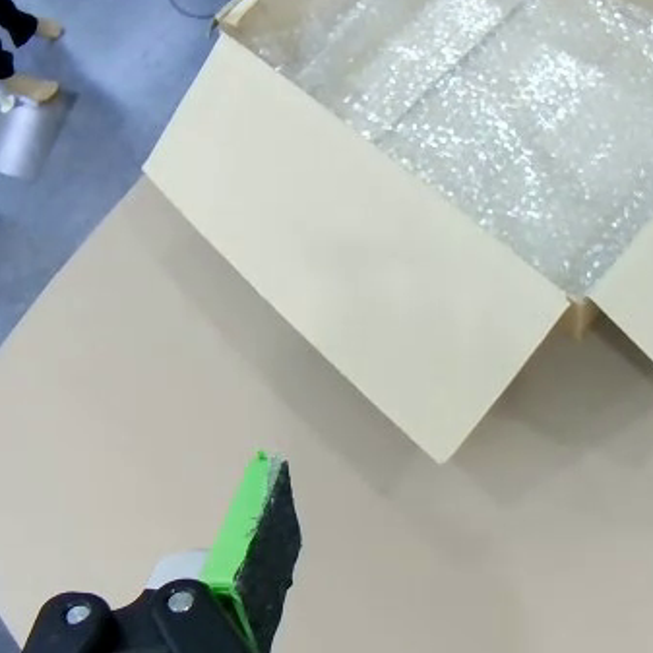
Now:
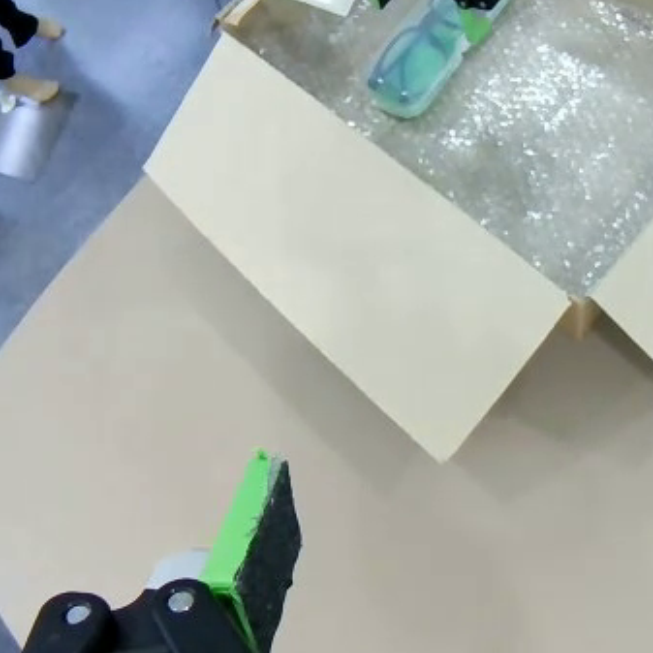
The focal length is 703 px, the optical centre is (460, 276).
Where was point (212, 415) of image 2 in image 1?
[210, 415]
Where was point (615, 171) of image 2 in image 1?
[614, 171]
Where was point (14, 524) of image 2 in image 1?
[12, 524]
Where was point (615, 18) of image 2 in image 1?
[614, 17]
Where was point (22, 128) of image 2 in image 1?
[21, 128]
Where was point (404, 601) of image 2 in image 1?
[402, 602]
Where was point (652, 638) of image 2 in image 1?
[651, 639]
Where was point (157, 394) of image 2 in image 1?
[156, 394]
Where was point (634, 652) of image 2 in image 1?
[633, 652]
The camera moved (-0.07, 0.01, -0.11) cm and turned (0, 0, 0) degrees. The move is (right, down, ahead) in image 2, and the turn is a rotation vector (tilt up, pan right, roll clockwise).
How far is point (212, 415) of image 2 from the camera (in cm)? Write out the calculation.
Match in image 1: (210, 415)
Lens distortion: too large to triangulate
Depth ≈ 51.0 cm
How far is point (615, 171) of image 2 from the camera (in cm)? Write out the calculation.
Match in image 1: (614, 171)
Lens distortion: small
Corrected for the turn = (614, 171) rotated by (0, 0, 0) degrees = (614, 171)
Disparity in x = 614 - 615 = -1 px, too small to triangulate
Depth ≈ 52.0 cm
